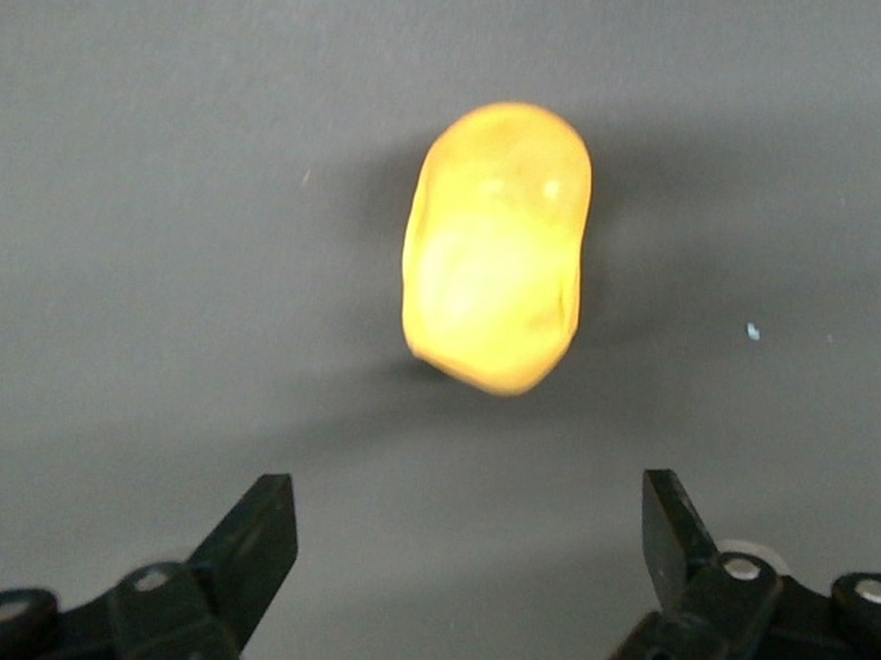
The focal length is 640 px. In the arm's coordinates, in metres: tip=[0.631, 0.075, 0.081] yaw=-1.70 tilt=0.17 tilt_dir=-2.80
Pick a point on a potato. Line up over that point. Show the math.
Potato: pixel (495, 248)
Spot straight below the gripper: (466, 382)
Offset right in the image: about 0.010 m
Offset up in the image: about 0.063 m
Image right, in the arm's axes = (cos(yaw), sin(yaw)) = (cos(-1.70), sin(-1.70)) = (-0.129, -0.992)
Image up, in the arm's axes = (-sin(yaw), cos(yaw)) = (0.992, -0.129)
Move = offset right * image right + offset up * image up = 0.010 * (-0.129, -0.992) + 0.063 * (0.992, -0.129) = (0.061, -0.018) m
Goal = tip + move = (0.631, 0.075) + (0.061, -0.018) = (0.692, 0.057) m
Distance to move = sqrt(0.061^2 + (-0.018)^2) = 0.064 m
Lined up before moving (within 0.02 m)? 0.064 >= 0.02, so no
